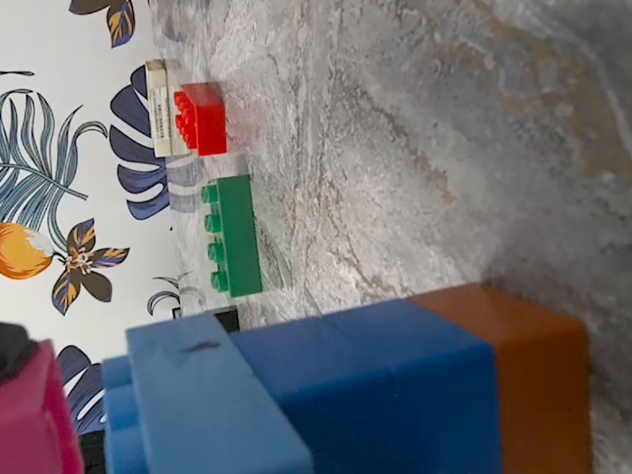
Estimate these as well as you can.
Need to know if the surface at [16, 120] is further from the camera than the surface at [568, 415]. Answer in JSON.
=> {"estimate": true}
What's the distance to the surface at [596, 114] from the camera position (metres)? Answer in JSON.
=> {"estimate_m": 0.100}
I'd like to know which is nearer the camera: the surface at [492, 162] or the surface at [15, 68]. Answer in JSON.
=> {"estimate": "surface at [492, 162]"}
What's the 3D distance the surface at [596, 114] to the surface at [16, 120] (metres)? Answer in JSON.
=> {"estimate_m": 0.764}
